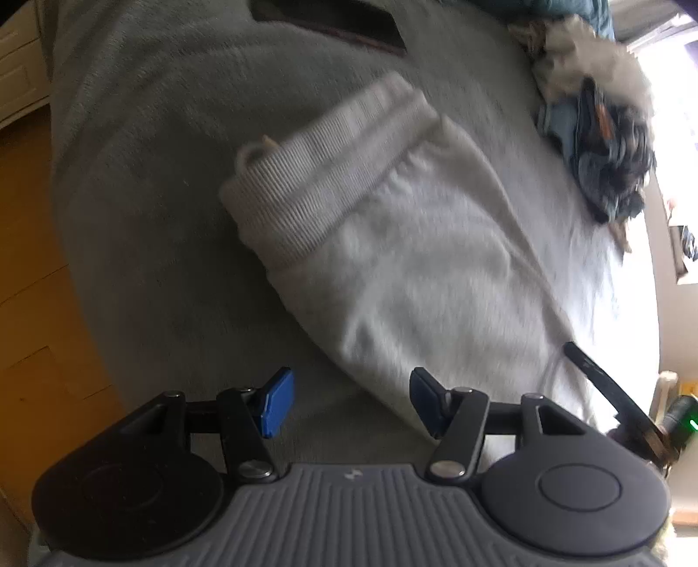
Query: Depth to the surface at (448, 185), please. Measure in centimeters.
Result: 22.2 centimeters.
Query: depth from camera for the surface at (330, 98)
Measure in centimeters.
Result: 22.8 centimeters.
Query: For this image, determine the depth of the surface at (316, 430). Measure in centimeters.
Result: 20.1 centimeters.
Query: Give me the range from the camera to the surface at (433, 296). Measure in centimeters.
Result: 22.1 centimeters.
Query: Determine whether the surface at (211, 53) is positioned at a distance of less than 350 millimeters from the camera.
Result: Yes.
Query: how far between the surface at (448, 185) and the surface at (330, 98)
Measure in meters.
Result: 0.118 meters.
